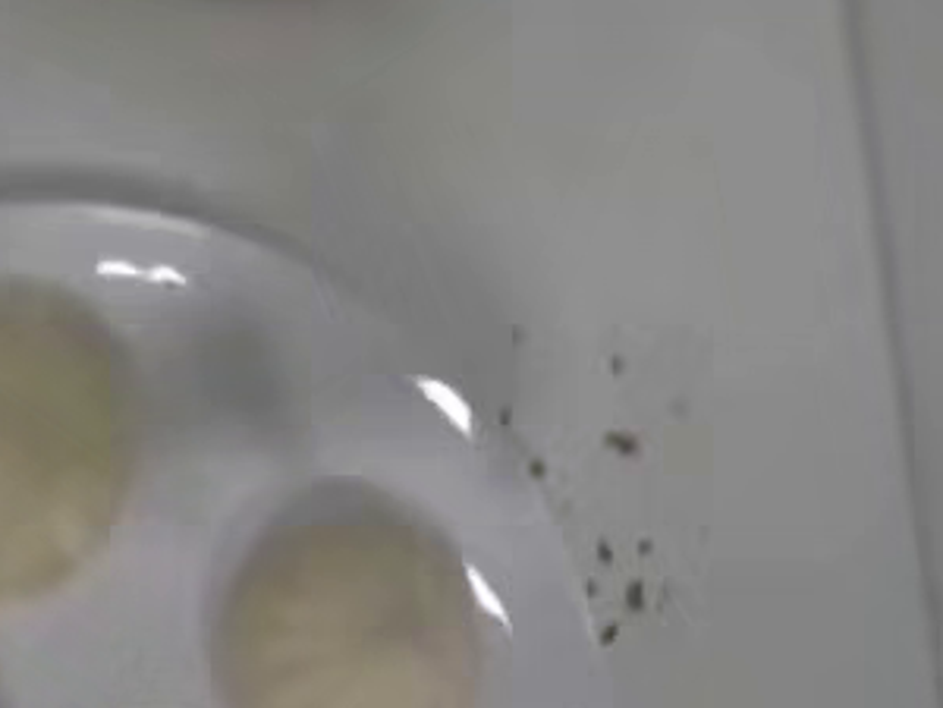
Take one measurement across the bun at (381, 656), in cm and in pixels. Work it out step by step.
True span ≈ 8.4 cm
Edge pixels: (218, 656), (479, 656)
Span in the image = 479 - 218 = 261 px
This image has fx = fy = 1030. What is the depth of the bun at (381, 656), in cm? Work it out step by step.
Distance from the camera = focal length × true span / span in the image = 1030 × 8.4 / 261 = 33.1 cm
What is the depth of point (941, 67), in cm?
41.8
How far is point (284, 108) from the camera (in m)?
0.325
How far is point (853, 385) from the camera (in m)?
0.390
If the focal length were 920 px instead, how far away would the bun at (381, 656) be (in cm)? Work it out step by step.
Distance from the camera = focal length × true span / span in the image = 920 × 8.4 / 261 = 29.6 cm
